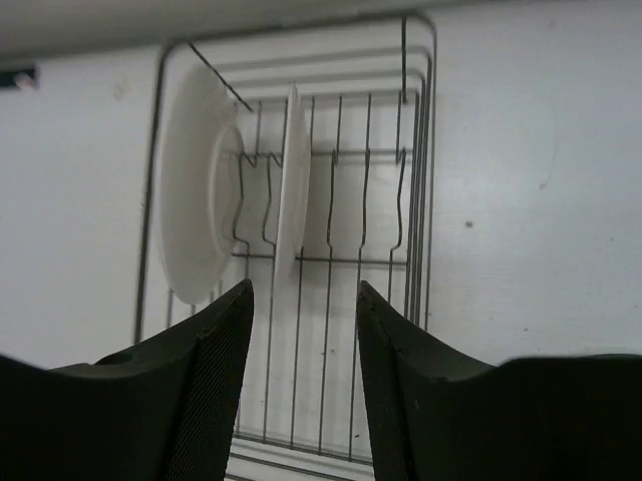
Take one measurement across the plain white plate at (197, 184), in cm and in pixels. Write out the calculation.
Real size ≈ 18.2 cm
Edges: (184, 301), (212, 73)
Size in the image = √((212 - 184)² + (301 - 73)²) = 230 px
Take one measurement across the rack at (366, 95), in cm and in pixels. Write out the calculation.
Real size ≈ 47.0 cm
Edges: (273, 445), (300, 26)
Size in the image = √((300 - 273)² + (445 - 26)²) = 420 px
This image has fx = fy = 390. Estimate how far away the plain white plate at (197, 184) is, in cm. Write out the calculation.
Depth = focal length · real size / size in the image = 390 · 18.2 / 230 = 30.9 cm
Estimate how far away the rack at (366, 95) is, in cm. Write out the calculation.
Depth = focal length · real size / size in the image = 390 · 47.0 / 420 = 43.6 cm
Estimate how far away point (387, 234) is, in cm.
40.3
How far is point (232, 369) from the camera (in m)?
0.11
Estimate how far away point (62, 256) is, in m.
0.53
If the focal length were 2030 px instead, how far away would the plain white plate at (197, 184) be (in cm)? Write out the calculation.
Depth = focal length · real size / size in the image = 2030 · 18.2 / 230 = 160.6 cm
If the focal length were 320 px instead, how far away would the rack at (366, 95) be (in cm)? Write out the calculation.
Depth = focal length · real size / size in the image = 320 · 47.0 / 420 = 35.8 cm
